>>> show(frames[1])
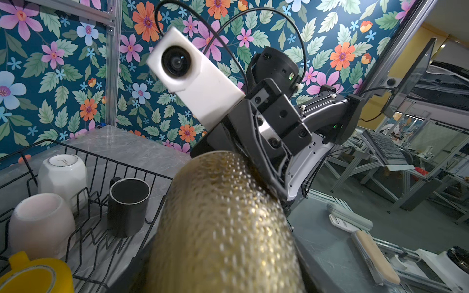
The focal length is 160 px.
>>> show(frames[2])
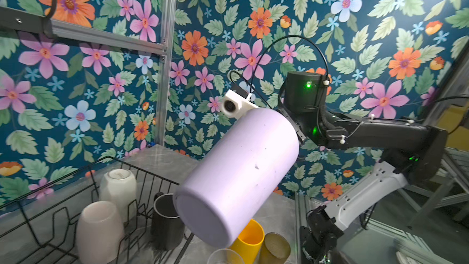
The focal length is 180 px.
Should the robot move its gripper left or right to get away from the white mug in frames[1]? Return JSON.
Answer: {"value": "right"}
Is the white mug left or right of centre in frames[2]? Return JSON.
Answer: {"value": "left"}
